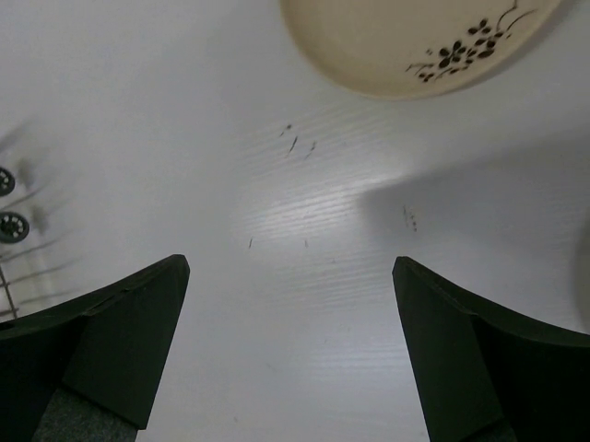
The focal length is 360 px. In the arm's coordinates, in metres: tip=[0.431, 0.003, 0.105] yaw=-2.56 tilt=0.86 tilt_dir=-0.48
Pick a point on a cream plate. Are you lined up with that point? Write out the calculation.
Cream plate: pixel (396, 46)
Spot straight below the gripper: (363, 231)
Gap right in the image ~ 0.018 m
Gap up in the image ~ 0.104 m
Image right, in the arm's axes = (cos(yaw), sin(yaw)) = (cos(-2.56), sin(-2.56)) = (-0.836, -0.549)
Image up, in the arm's axes = (-sin(yaw), cos(yaw)) = (0.549, -0.836)
Move = gap right * image right + gap up * image up = 0.018 * (-0.836, -0.549) + 0.104 * (0.549, -0.836) = (0.042, -0.097) m
Goal = tip + move = (0.431, 0.003) + (0.042, -0.097) = (0.473, -0.094) m
Length of the move = sqrt(0.042**2 + (-0.097)**2) = 0.106 m
Lined up (within 0.02 m)? 0.106 >= 0.02, so no
